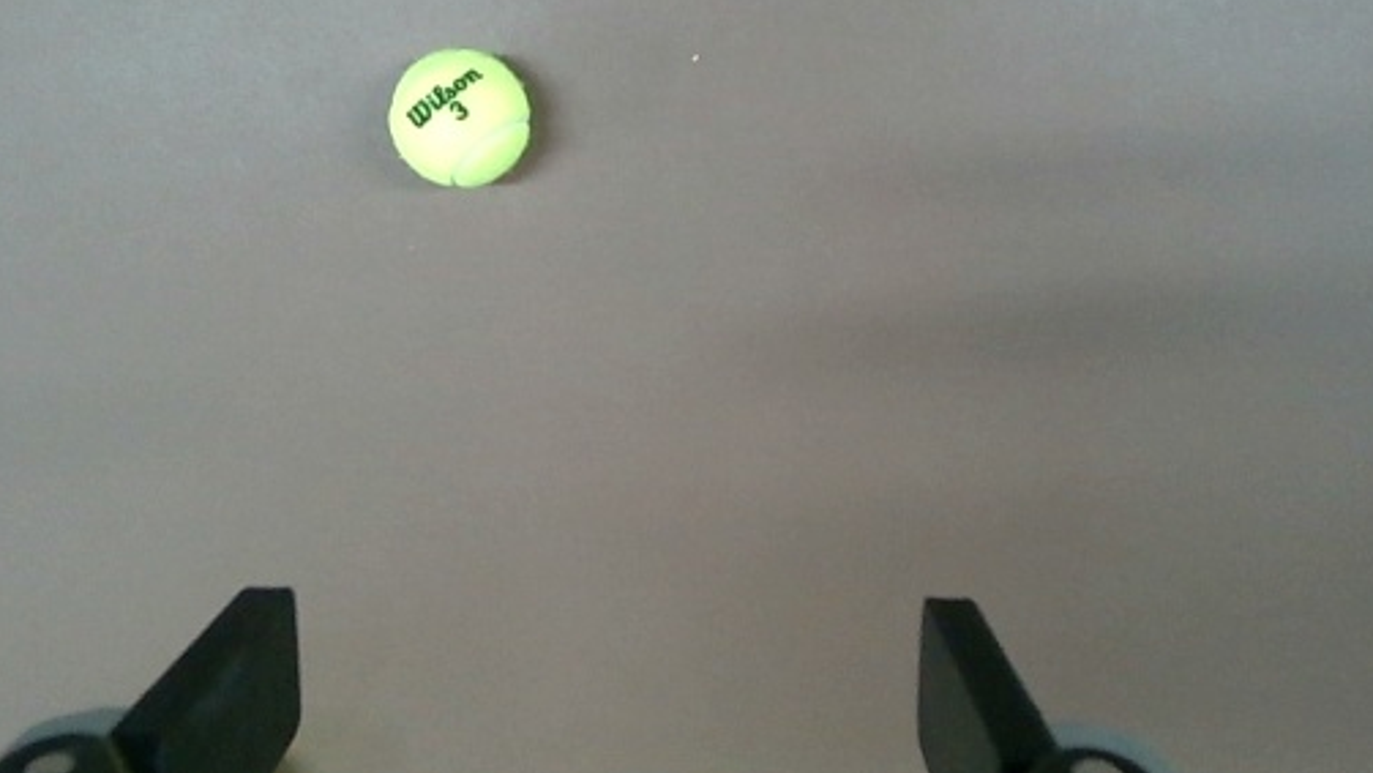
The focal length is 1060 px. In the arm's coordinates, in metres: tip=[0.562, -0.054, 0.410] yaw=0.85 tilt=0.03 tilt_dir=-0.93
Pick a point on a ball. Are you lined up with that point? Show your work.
Ball: pixel (459, 110)
Spot straight below the gripper: (664, 281)
Gap right in the image ≈ -0.094 m
Gap up in the image ≈ 0.092 m
Image right, in the arm's axes = (cos(yaw), sin(yaw)) = (cos(0.85), sin(0.85)) = (0.660, 0.751)
Image up, in the arm's axes = (-sin(yaw), cos(yaw)) = (-0.751, 0.660)
Move = gap right · image right + gap up · image up = -0.094 · (0.660, 0.751) + 0.092 · (-0.751, 0.660) = (-0.131, -0.010) m
Target = tip + move = (0.562, -0.054) + (-0.131, -0.010) = (0.431, -0.064) m
Length of the move = √((-0.131)² + (-0.010)²) = 0.131 m
Lined up (within 0.02 m)? 0.131 ≥ 0.02, so no
